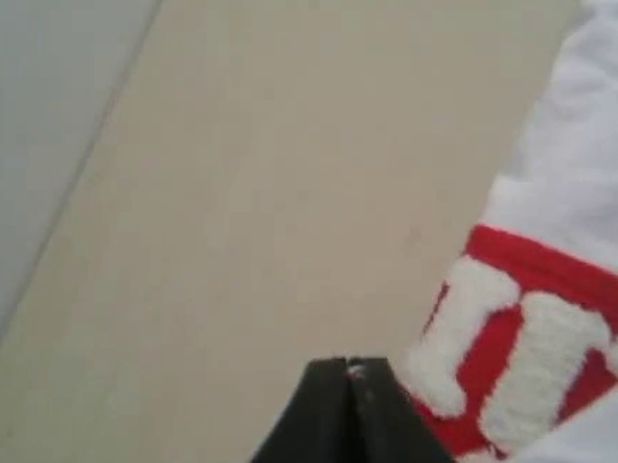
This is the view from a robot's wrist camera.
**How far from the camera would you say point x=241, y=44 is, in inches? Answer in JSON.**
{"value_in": 14}

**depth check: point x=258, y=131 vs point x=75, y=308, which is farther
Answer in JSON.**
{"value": "point x=75, y=308"}

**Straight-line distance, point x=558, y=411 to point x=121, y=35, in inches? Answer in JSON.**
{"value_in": 12}

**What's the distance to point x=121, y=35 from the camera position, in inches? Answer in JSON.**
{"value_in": 15}

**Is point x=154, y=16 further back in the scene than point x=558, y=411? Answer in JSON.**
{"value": true}

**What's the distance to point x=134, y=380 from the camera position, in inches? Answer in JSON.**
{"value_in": 14}

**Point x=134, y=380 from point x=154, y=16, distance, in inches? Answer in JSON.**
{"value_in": 8}

